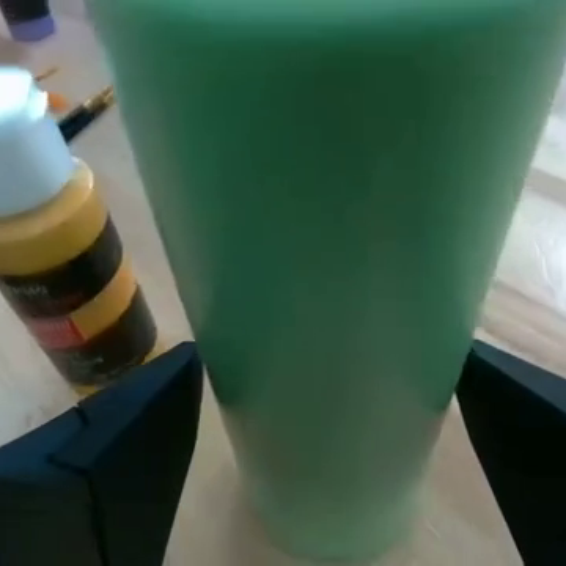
To put the small yellow bottle at (x=35, y=228) at the image centre by turning the camera, should the camera turn left or right?
left

As the wrist camera sees it, which direction, right or left, takes the gripper away from contact with the small yellow bottle at (x=35, y=228)?
right

